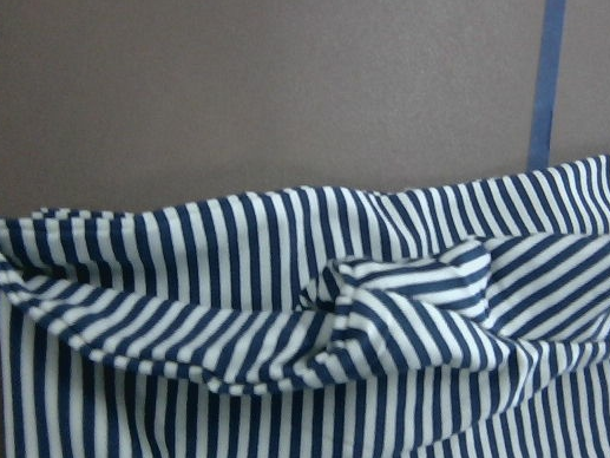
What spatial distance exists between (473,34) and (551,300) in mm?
109

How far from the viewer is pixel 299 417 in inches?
6.94

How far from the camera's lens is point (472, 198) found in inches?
8.10

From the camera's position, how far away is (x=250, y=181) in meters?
0.190

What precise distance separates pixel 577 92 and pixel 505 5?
0.048 metres

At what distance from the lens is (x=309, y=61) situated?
20.0 centimetres

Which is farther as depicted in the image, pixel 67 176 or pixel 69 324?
pixel 67 176

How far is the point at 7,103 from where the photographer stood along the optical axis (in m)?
0.175

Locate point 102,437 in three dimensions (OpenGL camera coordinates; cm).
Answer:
(-5.9, -6.1, -16.2)

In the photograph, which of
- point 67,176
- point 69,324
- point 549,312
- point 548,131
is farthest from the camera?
point 548,131

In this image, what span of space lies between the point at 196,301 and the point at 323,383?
0.047 metres

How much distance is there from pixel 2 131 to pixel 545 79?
20.4 centimetres

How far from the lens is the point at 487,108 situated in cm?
21.8

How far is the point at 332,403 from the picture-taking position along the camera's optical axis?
178mm

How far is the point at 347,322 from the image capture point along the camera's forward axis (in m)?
0.163

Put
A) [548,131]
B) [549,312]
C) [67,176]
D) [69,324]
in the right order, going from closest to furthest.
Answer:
[69,324] → [67,176] → [549,312] → [548,131]

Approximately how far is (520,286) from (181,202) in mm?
124

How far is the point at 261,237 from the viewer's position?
176 mm

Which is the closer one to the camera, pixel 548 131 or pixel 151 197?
pixel 151 197

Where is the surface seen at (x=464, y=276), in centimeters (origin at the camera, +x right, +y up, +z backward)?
(5.2, -1.6, -17.8)

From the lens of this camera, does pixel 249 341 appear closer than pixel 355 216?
Yes

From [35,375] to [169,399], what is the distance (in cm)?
3.8

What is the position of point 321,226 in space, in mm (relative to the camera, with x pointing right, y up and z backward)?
(6, 1, -184)
